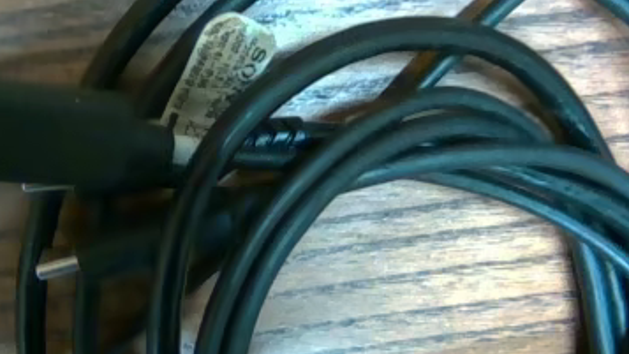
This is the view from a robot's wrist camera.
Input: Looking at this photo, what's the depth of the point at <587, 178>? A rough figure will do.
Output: ~11 cm
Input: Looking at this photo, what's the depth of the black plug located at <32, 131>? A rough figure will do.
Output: ~7 cm
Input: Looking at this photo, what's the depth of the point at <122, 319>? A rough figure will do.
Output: ~10 cm
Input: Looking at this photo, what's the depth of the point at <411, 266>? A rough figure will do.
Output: ~11 cm
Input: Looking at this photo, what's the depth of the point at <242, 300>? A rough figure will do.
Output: ~8 cm
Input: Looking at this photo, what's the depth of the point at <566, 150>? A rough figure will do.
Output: ~10 cm
